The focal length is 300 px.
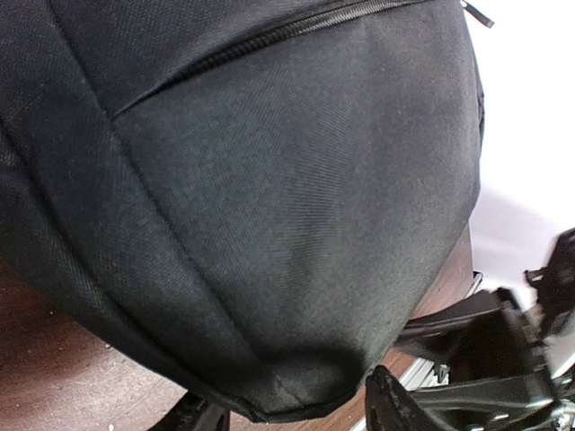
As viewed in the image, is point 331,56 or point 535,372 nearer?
point 331,56

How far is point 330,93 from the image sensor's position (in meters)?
0.075

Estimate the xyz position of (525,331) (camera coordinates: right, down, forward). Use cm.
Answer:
(14.1, 6.6, 14.1)

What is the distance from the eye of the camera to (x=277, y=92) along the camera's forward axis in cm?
6.6

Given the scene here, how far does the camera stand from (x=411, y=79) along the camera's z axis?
9.6cm

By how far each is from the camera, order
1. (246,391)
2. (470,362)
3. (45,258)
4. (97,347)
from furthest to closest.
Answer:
(470,362) > (97,347) > (246,391) > (45,258)

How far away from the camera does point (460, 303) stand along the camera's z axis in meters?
0.164

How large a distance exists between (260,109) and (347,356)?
7.4 centimetres

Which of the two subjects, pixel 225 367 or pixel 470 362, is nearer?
pixel 225 367

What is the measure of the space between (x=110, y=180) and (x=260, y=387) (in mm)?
60

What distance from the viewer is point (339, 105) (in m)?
0.077

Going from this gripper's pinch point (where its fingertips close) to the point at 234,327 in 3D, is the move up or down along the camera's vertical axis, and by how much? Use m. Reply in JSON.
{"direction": "up", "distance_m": 0.030}

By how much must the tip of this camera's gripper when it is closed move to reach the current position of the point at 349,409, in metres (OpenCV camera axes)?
(0.050, 0.122, 0.153)

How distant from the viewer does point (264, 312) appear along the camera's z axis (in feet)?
0.224

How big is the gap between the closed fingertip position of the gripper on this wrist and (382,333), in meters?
0.033

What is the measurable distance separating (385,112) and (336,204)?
0.122 ft

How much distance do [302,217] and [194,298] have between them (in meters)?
0.031

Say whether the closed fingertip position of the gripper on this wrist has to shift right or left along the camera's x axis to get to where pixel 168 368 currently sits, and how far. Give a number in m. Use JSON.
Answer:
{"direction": "left", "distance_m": 0.028}

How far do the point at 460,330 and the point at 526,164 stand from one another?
50.7cm

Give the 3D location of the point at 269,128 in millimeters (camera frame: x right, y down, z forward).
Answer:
(-6, -22, 66)

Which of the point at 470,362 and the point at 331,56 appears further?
the point at 470,362

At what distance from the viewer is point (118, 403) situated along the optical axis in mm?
120

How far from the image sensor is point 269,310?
69 millimetres

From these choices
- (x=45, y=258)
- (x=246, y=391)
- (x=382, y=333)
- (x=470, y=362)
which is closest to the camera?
(x=45, y=258)

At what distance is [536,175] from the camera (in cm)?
46.5

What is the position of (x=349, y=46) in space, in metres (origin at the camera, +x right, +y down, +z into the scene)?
(0.016, -0.052, 0.077)

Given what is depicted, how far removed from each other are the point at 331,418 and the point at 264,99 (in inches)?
10.32
